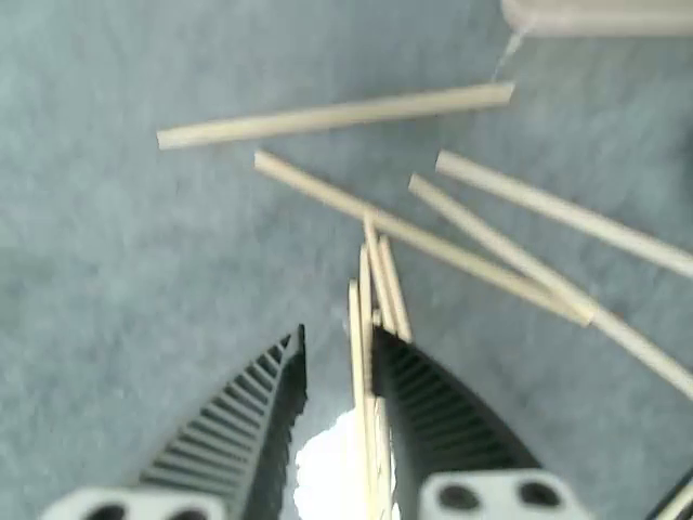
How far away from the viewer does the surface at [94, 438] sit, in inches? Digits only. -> 11
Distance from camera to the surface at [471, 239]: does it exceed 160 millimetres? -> Yes
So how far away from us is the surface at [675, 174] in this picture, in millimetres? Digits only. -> 251
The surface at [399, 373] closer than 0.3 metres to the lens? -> Yes
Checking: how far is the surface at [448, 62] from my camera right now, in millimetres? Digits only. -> 260
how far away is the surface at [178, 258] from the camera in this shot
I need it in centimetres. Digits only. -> 28
